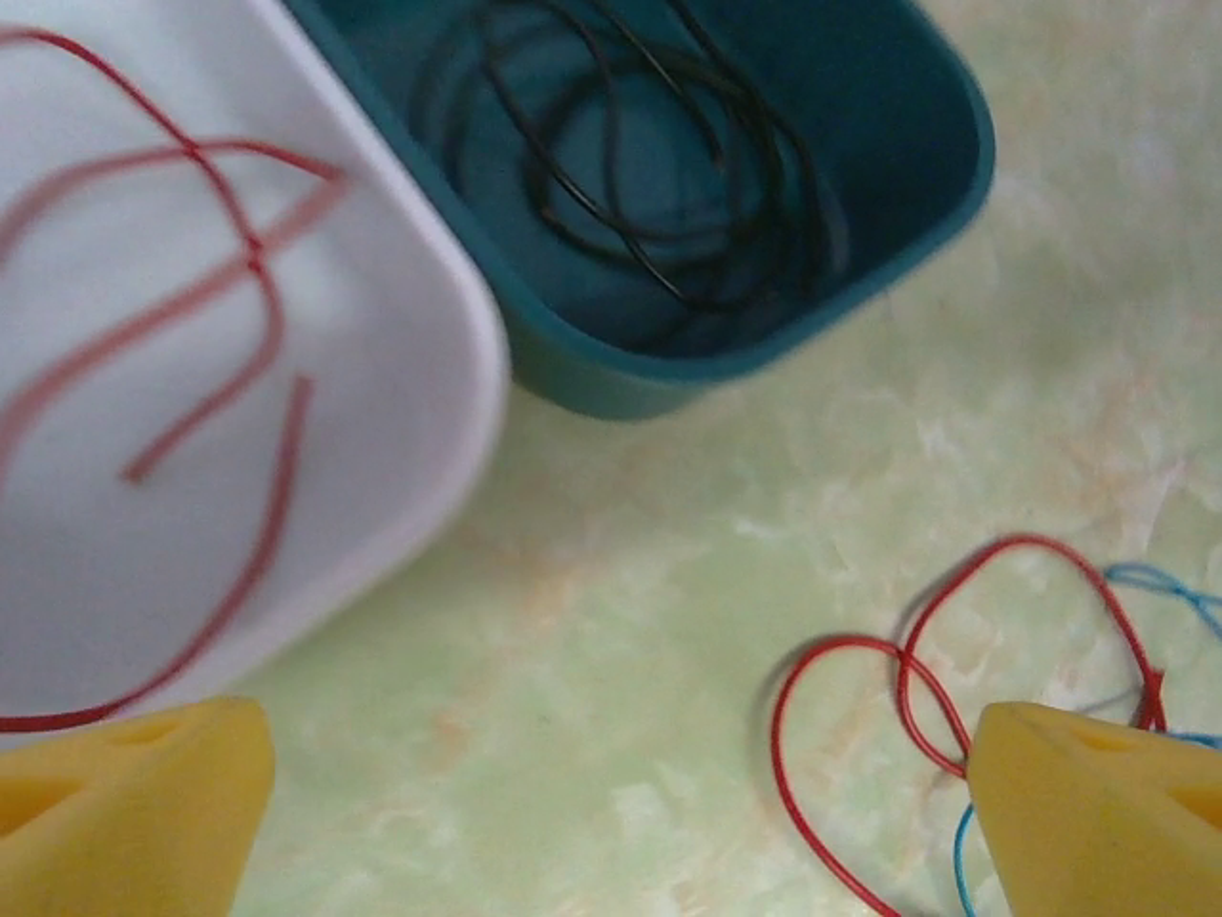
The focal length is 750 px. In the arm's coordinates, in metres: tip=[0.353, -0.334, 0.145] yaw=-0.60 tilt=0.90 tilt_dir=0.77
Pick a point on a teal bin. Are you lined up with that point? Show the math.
Teal bin: at (764, 352)
Spot straight below the gripper: (512, 717)
Offset right in the picture ~ 0.046 m
Offset up in the picture ~ 0.081 m
Picture right, in the arm's axes = (cos(yaw), sin(yaw)) = (cos(-0.60), sin(-0.60)) = (0.825, -0.565)
Picture up, in the arm's axes = (-sin(yaw), cos(yaw)) = (0.565, 0.825)
Move = offset right * picture right + offset up * picture up = 0.046 * (0.825, -0.565) + 0.081 * (0.565, 0.825) = (0.084, 0.041) m
Target = tip + move = (0.353, -0.334) + (0.084, 0.041) = (0.437, -0.293) m
Length of the move = sqrt(0.084**2 + 0.041**2) = 0.093 m
Lined up (within 0.02 m)? 0.093 >= 0.02, so no
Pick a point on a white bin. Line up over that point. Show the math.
White bin: at (403, 383)
Spot straight below the gripper: (512, 717)
Offset right in the picture ~ -0.039 m
Offset up in the picture ~ 0.089 m
Picture right, in the arm's axes = (cos(yaw), sin(yaw)) = (cos(-0.60), sin(-0.60)) = (0.825, -0.565)
Picture up, in the arm's axes = (-sin(yaw), cos(yaw)) = (0.565, 0.825)
Move = offset right * picture right + offset up * picture up = -0.039 * (0.825, -0.565) + 0.089 * (0.565, 0.825) = (0.018, 0.095) m
Target = tip + move = (0.353, -0.334) + (0.018, 0.095) = (0.371, -0.239) m
Length of the move = sqrt(0.018**2 + 0.095**2) = 0.097 m
Lined up to begin with (within 0.02 m)? 0.097 >= 0.02, so no
